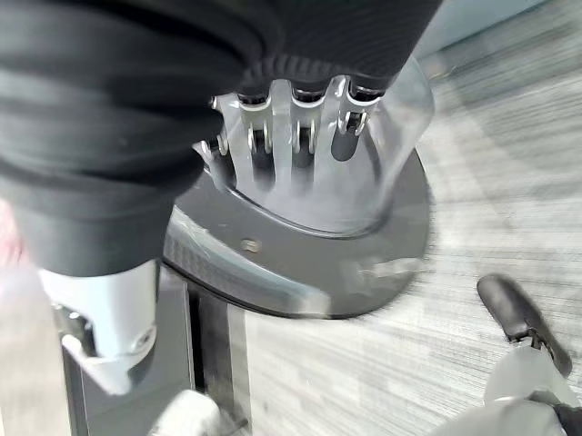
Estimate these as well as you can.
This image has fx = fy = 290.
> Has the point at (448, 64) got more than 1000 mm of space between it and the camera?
No
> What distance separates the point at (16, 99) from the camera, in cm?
Somewhere near 3.5 cm.
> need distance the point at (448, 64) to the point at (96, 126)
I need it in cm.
About 72.5 cm, straight-line.
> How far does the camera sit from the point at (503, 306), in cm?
I'd say 49.9 cm.
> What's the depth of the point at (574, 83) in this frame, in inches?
It's about 18.6 in away.
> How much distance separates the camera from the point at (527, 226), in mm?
Its depth is about 521 mm.
